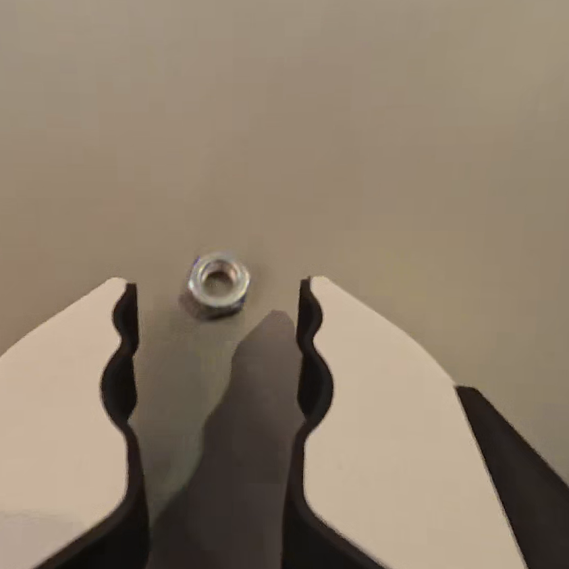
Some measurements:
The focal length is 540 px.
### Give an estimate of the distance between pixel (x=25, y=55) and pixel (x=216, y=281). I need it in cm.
9.9cm.

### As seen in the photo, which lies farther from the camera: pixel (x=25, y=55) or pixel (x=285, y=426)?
Pixel (x=25, y=55).

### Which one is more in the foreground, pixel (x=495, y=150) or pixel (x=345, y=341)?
Pixel (x=345, y=341).

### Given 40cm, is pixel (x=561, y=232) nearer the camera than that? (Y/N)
Y.

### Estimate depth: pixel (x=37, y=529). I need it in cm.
6.3cm.

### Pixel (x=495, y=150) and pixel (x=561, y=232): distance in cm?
3.3cm.

